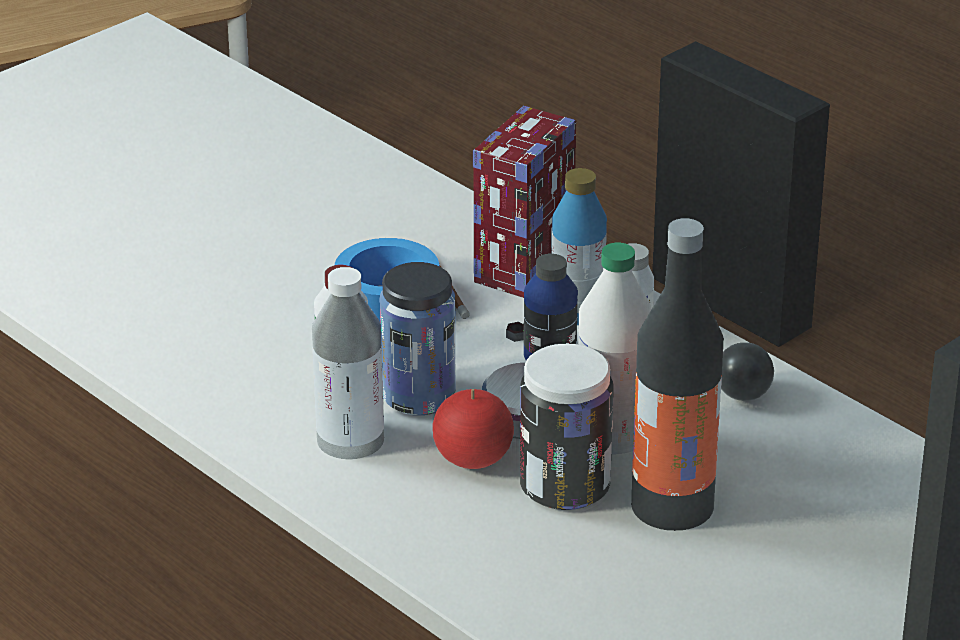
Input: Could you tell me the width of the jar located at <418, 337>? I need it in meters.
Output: 0.07
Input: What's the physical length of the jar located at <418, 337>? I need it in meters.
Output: 0.15
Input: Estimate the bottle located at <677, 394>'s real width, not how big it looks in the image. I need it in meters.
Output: 0.08
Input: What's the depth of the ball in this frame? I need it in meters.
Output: 2.55
